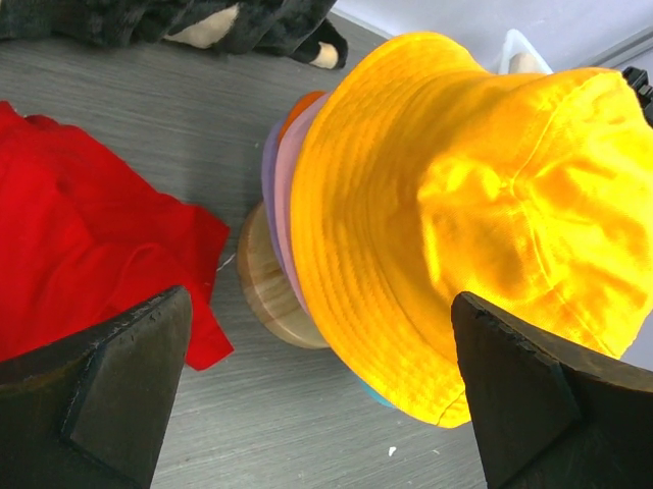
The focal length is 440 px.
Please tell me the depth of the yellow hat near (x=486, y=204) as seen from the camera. Around 19.1 centimeters
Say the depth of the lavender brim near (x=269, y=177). Around 29.0 centimeters
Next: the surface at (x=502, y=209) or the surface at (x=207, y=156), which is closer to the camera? The surface at (x=502, y=209)
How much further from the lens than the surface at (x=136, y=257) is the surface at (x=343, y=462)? Around 11.6 centimeters
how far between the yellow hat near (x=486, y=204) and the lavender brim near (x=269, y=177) Around 14.8 centimeters
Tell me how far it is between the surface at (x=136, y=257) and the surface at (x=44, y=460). Around 21.0 centimeters
